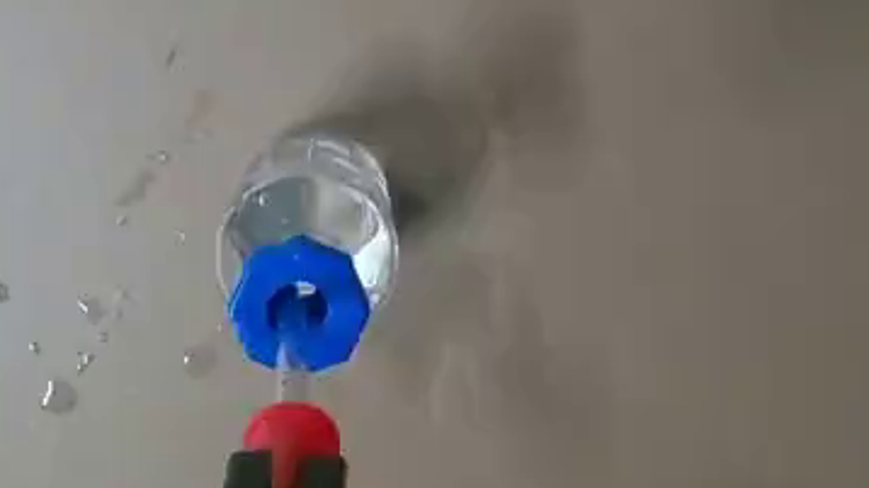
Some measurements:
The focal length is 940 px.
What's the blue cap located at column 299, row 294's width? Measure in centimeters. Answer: 3.3 cm or so.
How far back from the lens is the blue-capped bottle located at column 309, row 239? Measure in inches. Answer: Looks like 9.6 in.
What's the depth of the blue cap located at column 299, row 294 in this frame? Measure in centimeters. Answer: Depth: 24.3 cm.
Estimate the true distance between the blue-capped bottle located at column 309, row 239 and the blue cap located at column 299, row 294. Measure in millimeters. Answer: I'd say 15 mm.
